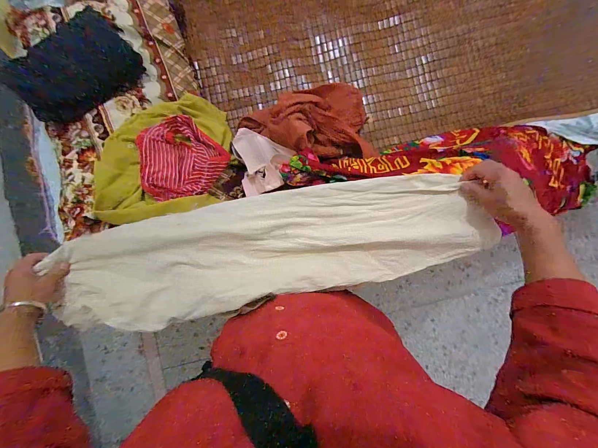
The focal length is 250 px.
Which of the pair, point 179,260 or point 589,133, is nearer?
point 179,260

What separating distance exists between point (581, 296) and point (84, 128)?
97.1 cm

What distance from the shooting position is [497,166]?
0.400 meters

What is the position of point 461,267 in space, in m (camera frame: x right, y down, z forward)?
(0.726, 0.193, 1.135)

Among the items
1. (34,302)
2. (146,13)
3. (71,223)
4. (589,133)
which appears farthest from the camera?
(589,133)

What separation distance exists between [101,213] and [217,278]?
30.5 centimetres

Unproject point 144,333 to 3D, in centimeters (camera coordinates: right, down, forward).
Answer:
(-27.3, 19.4, 44.9)

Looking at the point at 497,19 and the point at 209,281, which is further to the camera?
the point at 497,19

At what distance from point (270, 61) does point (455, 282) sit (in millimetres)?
1159

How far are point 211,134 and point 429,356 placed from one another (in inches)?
49.02

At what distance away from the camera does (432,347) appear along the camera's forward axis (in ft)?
3.747

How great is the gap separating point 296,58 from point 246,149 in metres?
0.383

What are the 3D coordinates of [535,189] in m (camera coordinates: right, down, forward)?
(0.558, -0.080, 0.599)

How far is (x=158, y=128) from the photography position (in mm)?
603

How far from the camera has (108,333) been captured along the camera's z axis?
45.7cm

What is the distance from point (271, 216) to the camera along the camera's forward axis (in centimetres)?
47.7

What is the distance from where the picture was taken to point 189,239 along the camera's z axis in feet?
1.635

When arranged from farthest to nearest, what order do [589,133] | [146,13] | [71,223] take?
1. [589,133]
2. [146,13]
3. [71,223]

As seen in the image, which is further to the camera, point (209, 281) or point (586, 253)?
point (586, 253)

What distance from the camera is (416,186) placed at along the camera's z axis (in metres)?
0.463

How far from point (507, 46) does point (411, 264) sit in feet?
2.539

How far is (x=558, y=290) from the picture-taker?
315mm

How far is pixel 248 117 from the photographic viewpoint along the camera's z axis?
2.470 ft
